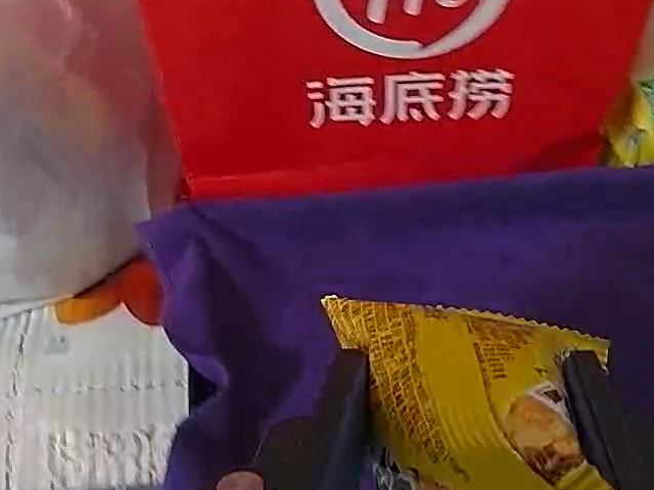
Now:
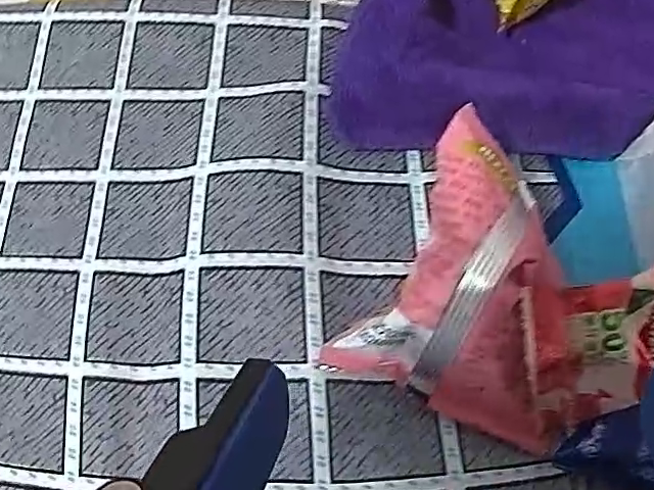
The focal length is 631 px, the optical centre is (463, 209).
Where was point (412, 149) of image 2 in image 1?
out of view
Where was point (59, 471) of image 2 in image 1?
out of view
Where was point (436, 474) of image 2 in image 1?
out of view
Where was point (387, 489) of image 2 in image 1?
out of view
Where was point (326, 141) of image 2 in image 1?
out of view
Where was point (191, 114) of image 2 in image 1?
out of view
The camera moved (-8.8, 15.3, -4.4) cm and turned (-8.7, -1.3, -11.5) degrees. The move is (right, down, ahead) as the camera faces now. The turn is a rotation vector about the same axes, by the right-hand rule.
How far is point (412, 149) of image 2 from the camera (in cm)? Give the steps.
In image 1: out of view, so can't triangulate
Estimated depth ≈ 25.4 cm
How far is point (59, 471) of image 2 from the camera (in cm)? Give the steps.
In image 1: out of view, so can't triangulate
Estimated depth ≈ 15.8 cm
